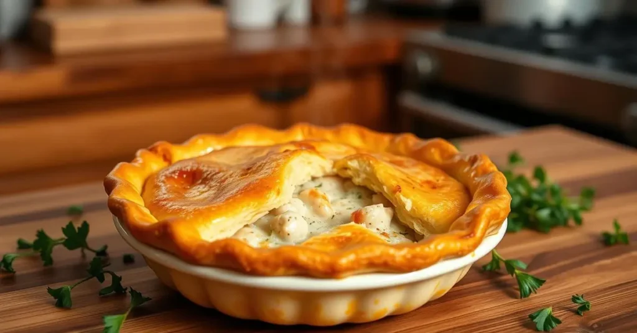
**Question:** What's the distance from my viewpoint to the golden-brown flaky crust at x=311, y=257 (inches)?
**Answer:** 23.7 in

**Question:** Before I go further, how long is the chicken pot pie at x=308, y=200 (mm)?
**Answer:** 250 mm

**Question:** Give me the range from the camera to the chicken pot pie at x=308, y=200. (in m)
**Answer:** 0.692 m

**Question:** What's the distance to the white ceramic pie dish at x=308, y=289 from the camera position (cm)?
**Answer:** 60.3 cm

